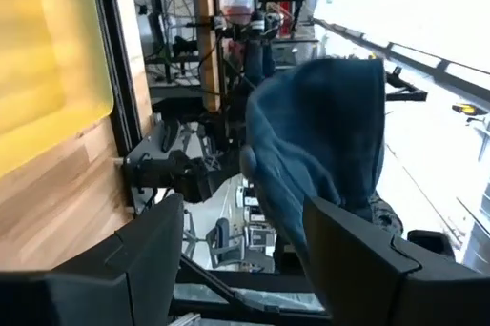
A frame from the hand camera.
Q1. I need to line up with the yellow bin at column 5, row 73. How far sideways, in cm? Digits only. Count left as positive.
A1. 24.5

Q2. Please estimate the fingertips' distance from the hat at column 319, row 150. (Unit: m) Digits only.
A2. 0.109

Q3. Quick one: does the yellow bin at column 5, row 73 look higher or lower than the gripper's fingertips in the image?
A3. higher

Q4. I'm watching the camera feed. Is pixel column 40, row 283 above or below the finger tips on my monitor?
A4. below

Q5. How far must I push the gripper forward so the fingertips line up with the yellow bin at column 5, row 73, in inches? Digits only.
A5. 9.6

